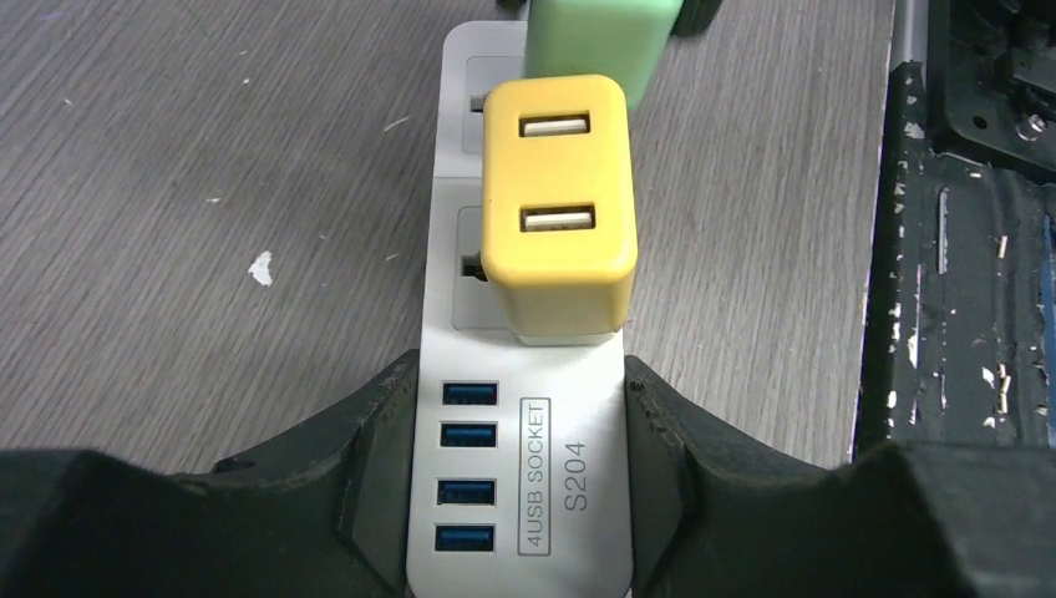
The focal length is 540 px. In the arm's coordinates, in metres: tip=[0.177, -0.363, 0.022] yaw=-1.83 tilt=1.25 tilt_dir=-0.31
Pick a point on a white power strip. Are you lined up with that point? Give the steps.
White power strip: pixel (518, 532)
Where the gripper would land, going straight down: (518, 367)
Error right in the image ≈ -0.003 m
Error up in the image ≈ -0.042 m
Image right, in the arm's axes = (cos(yaw), sin(yaw)) = (cos(-1.83), sin(-1.83)) = (-0.256, -0.967)
Image up, in the arm's axes = (-sin(yaw), cos(yaw)) = (0.967, -0.256)
Move = error right × image right + error up × image up = -0.003 × (-0.256, -0.967) + (-0.042) × (0.967, -0.256) = (-0.040, 0.014) m
New position = tip + move = (0.177, -0.363) + (-0.040, 0.014) = (0.137, -0.349) m
Distance to move = √((-0.040)² + 0.014²) = 0.042 m
Lined up (within 0.02 m)? 0.042 ≥ 0.02, so no
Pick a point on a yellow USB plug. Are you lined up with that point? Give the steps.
Yellow USB plug: pixel (559, 242)
Where the gripper would land, going straight down: (518, 367)
Error right in the image ≈ -0.003 m
Error up in the image ≈ 0.003 m
Image right, in the arm's axes = (cos(yaw), sin(yaw)) = (cos(-1.83), sin(-1.83)) = (-0.256, -0.967)
Image up, in the arm's axes = (-sin(yaw), cos(yaw)) = (0.967, -0.256)
Move = error right × image right + error up × image up = -0.003 × (-0.256, -0.967) + 0.003 × (0.967, -0.256) = (0.004, 0.002) m
New position = tip + move = (0.177, -0.363) + (0.004, 0.002) = (0.181, -0.361) m
Distance to move = √(0.004² + 0.002²) = 0.004 m
Lined up (within 0.02 m)? 0.004 < 0.02, so yes
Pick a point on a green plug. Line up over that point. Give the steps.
Green plug: pixel (592, 36)
Where the gripper would land, going straight down: (518, 367)
Error right in the image ≈ 0.002 m
Error up in the image ≈ 0.039 m
Image right, in the arm's axes = (cos(yaw), sin(yaw)) = (cos(-1.83), sin(-1.83)) = (-0.256, -0.967)
Image up, in the arm's axes = (-sin(yaw), cos(yaw)) = (0.967, -0.256)
Move = error right × image right + error up × image up = 0.002 × (-0.256, -0.967) + 0.039 × (0.967, -0.256) = (0.037, -0.012) m
New position = tip + move = (0.177, -0.363) + (0.037, -0.012) = (0.214, -0.375) m
Distance to move = √(0.037² + (-0.012)²) = 0.039 m
Lined up before moving (within 0.02 m)? 0.039 ≥ 0.02, so no
